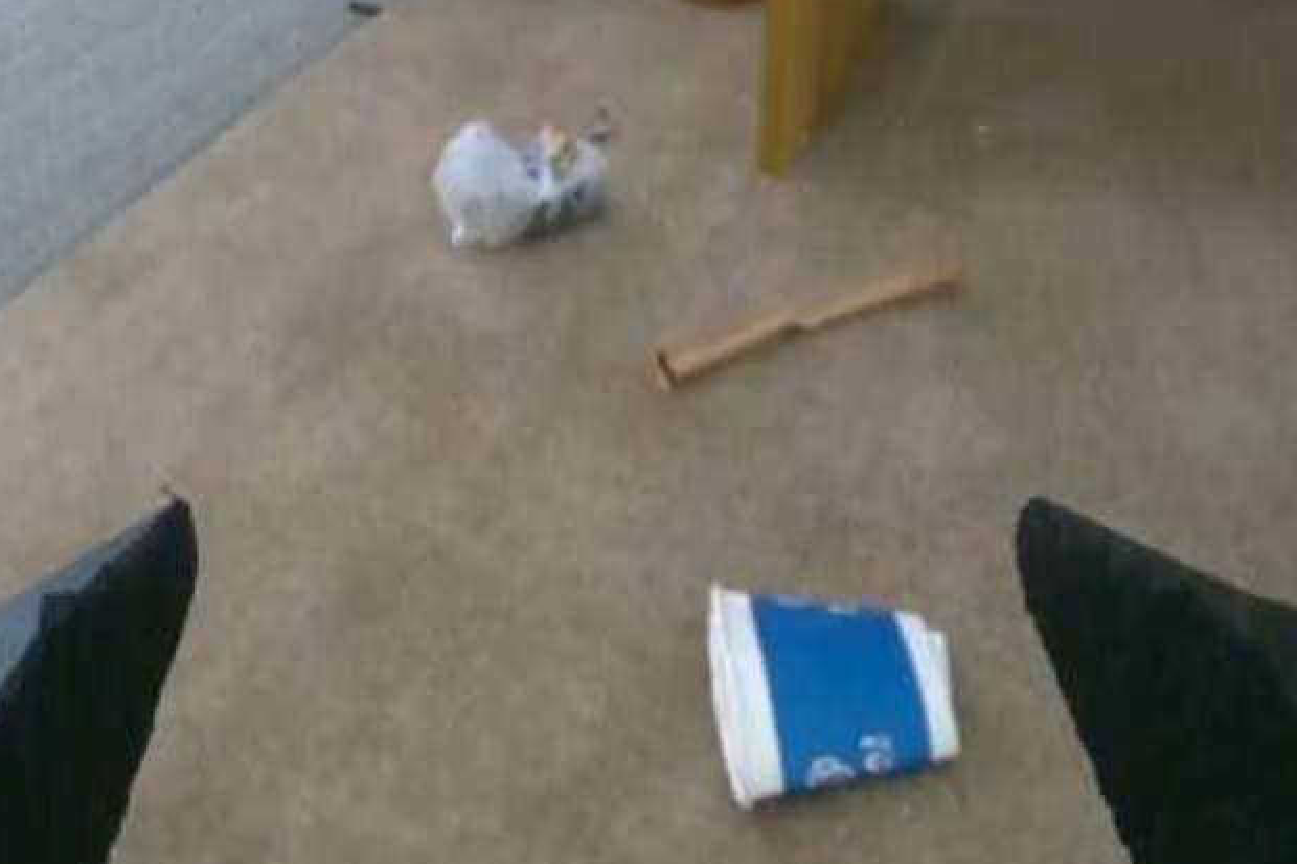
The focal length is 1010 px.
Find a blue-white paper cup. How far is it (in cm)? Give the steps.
Pixel: (831, 687)
Opposite edges: (713, 698), (948, 669)
Span in pixels = sqrt((948 - 713)**2 + (698 - 669)**2) = 237 px
True span ~ 12.0 cm
Distance = focal length * true span / span in pixels = 1010 * 12.0 / 237 = 51.1 cm
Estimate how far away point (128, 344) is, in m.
0.815
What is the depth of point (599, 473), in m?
0.664
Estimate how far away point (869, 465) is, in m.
0.644
